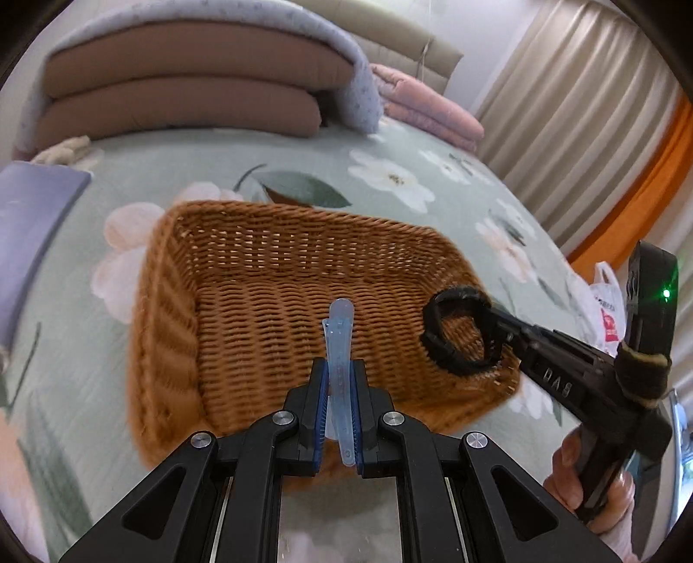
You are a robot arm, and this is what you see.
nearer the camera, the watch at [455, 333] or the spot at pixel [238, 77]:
The watch at [455, 333].
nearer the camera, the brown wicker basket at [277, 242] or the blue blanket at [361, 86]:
The brown wicker basket.
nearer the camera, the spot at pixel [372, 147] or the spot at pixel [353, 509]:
The spot at pixel [353, 509].
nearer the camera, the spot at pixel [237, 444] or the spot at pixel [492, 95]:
The spot at pixel [237, 444].
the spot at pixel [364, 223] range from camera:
9.0in.
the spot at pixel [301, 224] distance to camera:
8.1in.
